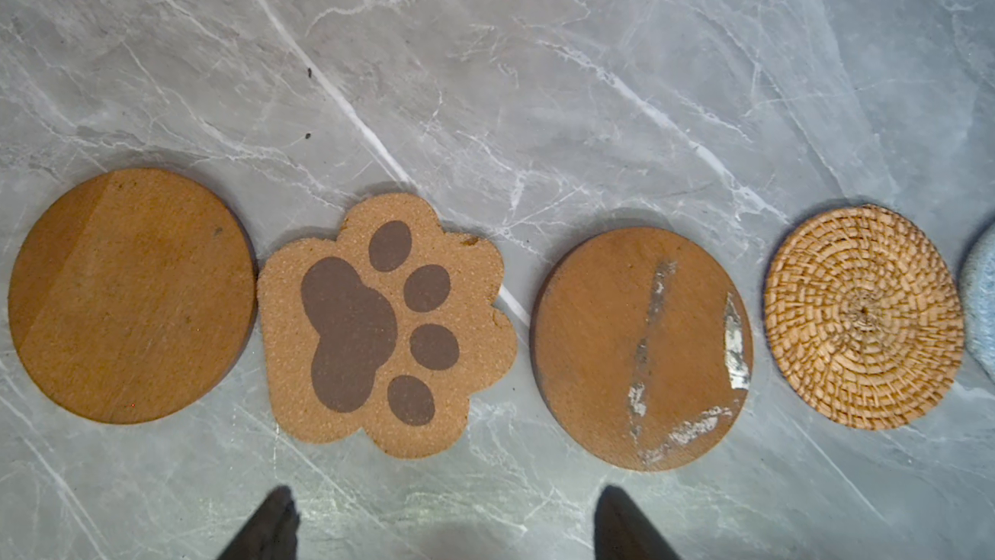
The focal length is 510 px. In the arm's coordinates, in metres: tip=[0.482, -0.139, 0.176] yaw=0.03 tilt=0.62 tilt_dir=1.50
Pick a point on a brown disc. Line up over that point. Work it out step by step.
Brown disc: at (133, 284)
Where the gripper would land: (418, 392)
Error right in the image ~ -0.132 m
Error up in the image ~ 0.048 m
Image right, in the arm's axes = (cos(yaw), sin(yaw)) = (cos(0.03), sin(0.03)) = (1.000, 0.030)
Image up, in the arm's axes = (-sin(yaw), cos(yaw)) = (-0.030, 1.000)
Move = error right * image right + error up * image up = -0.132 * (1.000, 0.030) + 0.048 * (-0.030, 1.000) = (-0.133, 0.044) m
New position = tip + move = (0.482, -0.139) + (-0.133, 0.044) = (0.349, -0.095) m
Length of the move = sqrt((-0.133)**2 + 0.044**2) = 0.140 m
Lined up already (within 0.02 m)? 0.140 >= 0.02, so no
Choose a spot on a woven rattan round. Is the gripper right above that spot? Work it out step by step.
Woven rattan round: at (865, 316)
Where the gripper would land: (418, 392)
Error right in the image ~ 0.231 m
Error up in the image ~ 0.033 m
Image right, in the arm's axes = (cos(yaw), sin(yaw)) = (cos(0.03), sin(0.03)) = (1.000, 0.030)
Image up, in the arm's axes = (-sin(yaw), cos(yaw)) = (-0.030, 1.000)
Move = error right * image right + error up * image up = 0.231 * (1.000, 0.030) + 0.033 * (-0.030, 1.000) = (0.230, 0.040) m
New position = tip + move = (0.482, -0.139) + (0.230, 0.040) = (0.712, -0.099) m
Length of the move = sqrt(0.230**2 + 0.040**2) = 0.233 m
Lined up (within 0.02 m)? 0.233 >= 0.02, so no
